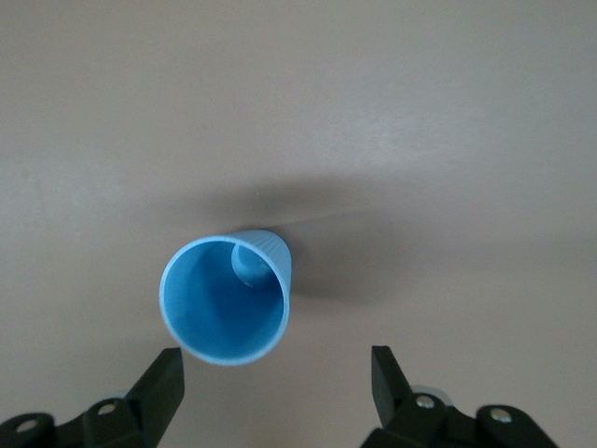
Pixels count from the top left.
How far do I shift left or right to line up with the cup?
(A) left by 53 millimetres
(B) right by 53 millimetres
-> A
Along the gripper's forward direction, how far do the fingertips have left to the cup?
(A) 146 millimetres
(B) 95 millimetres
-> A
